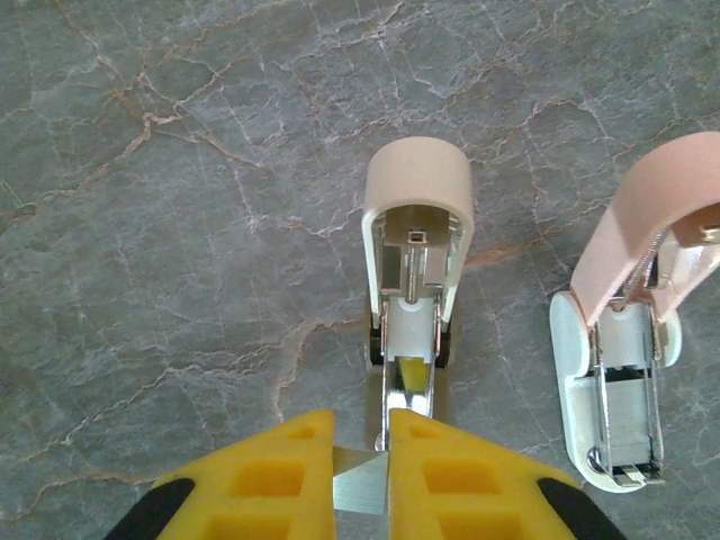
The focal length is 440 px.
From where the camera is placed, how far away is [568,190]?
0.476ft

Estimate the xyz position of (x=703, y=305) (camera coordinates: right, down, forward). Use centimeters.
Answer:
(11.1, 1.3, 14.2)

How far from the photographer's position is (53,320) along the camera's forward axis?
6.40 inches

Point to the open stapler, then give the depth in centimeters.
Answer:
(415, 225), 8.7 centimeters

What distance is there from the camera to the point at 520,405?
5.83 inches

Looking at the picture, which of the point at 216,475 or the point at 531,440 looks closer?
the point at 216,475

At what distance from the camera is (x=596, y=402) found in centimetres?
13.1

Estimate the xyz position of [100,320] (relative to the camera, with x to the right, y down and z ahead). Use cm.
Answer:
(-9.7, 2.0, 16.1)

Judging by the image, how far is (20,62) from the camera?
162 mm

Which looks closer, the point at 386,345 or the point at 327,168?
the point at 386,345

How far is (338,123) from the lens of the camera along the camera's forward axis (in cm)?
15.2

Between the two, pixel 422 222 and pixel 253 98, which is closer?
pixel 422 222

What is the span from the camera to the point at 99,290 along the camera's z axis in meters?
0.16

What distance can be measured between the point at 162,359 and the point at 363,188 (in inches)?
3.76

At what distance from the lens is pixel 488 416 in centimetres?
14.9

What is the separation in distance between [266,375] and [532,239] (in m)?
0.10

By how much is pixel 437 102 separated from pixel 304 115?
0.150 feet

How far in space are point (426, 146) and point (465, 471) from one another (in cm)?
5.8

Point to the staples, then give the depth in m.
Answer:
(360, 486), 0.098 m
